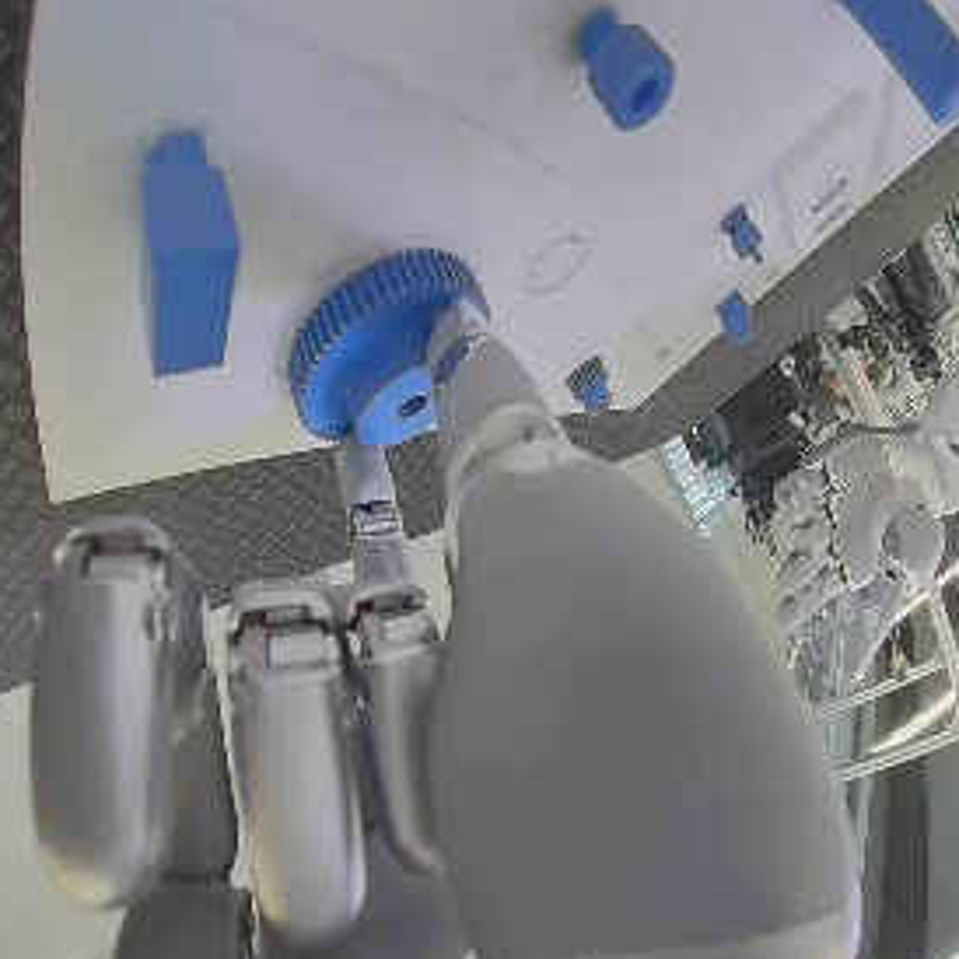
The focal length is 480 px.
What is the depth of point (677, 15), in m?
0.08
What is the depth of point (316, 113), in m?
0.07
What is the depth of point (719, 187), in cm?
15.6
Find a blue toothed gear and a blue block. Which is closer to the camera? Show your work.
Blue toothed gear: pixel (358, 355), depth ≈ 11.8 cm
Blue block: pixel (190, 239), depth ≈ 5.0 cm
Depths: 5.0 < 11.8
Closer to the camera: blue block
